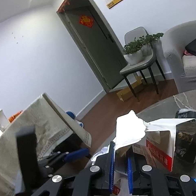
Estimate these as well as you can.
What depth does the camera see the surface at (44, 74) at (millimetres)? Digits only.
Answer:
1881
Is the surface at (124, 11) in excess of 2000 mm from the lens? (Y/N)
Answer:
N
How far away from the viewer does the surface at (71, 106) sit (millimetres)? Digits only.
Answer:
2118
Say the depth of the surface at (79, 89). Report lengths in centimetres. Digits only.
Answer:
223.4
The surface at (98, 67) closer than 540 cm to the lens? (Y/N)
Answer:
Y
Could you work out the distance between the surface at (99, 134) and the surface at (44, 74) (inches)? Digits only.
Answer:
51.3
